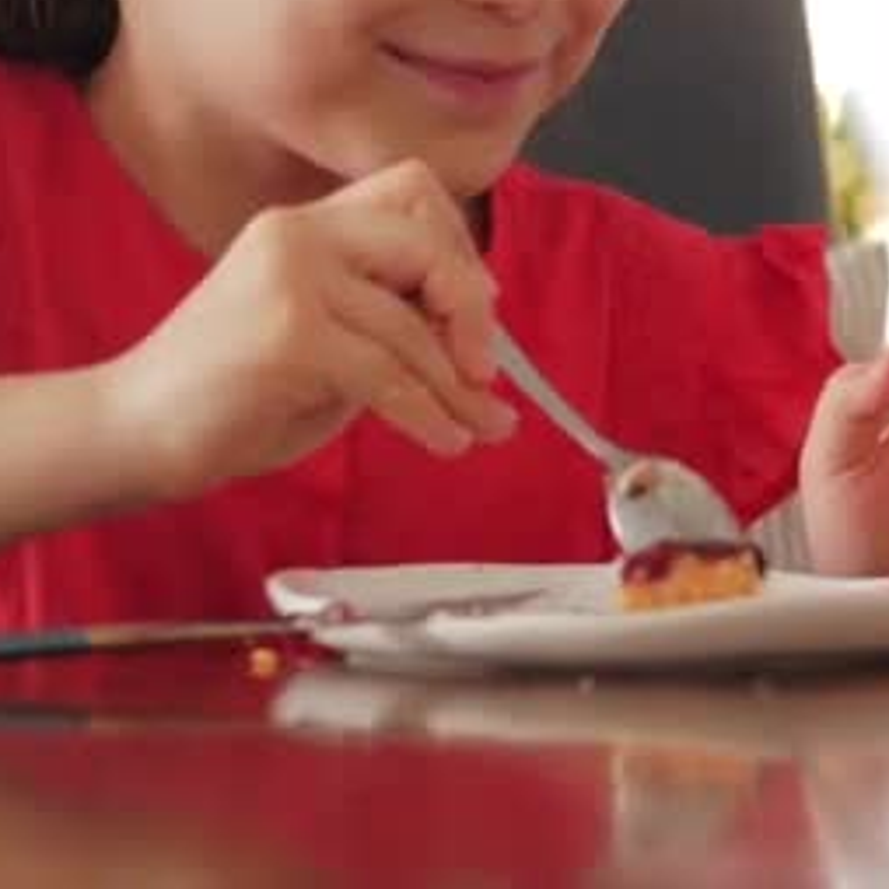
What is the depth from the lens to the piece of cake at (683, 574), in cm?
89.0
